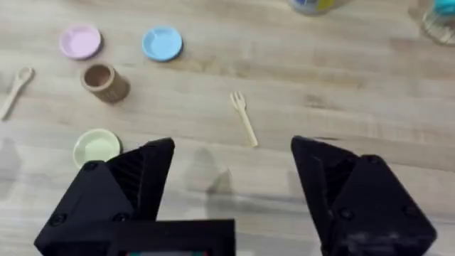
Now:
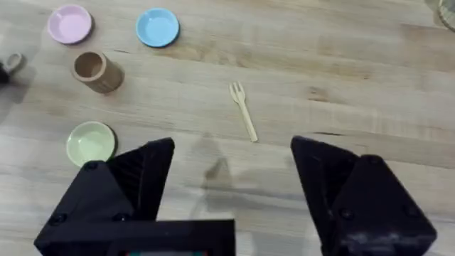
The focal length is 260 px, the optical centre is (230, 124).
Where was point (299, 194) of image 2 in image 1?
[300, 197]
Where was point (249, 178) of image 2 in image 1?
[251, 182]
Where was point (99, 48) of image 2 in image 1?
[107, 61]
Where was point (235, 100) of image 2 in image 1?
[236, 108]
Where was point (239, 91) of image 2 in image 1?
[239, 99]
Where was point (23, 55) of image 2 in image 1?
[33, 69]
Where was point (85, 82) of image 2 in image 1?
[93, 92]
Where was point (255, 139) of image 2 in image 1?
[256, 144]
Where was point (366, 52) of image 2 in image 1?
[358, 62]
